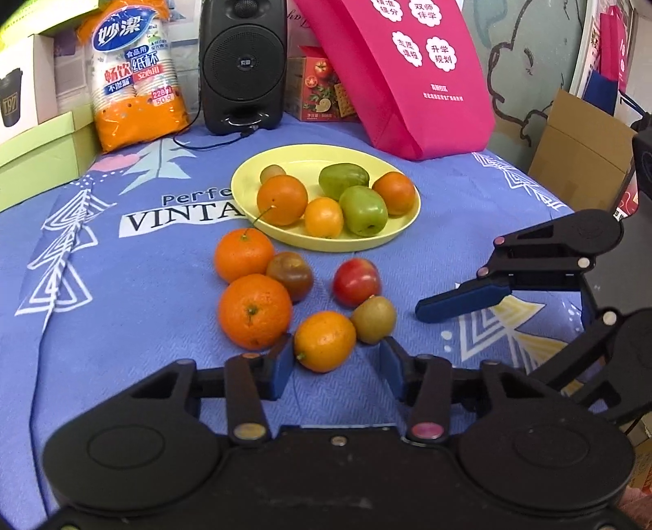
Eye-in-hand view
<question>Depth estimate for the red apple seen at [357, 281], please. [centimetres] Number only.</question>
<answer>18.3</answer>
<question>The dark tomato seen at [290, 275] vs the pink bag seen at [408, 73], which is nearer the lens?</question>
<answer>dark tomato</answer>
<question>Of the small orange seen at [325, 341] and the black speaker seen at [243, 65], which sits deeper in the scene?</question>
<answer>black speaker</answer>
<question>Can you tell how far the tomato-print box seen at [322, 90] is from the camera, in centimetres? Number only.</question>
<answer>42.8</answer>
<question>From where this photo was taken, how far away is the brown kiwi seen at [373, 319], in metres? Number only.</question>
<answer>0.163</answer>
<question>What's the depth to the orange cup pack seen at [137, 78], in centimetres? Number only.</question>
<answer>30.1</answer>
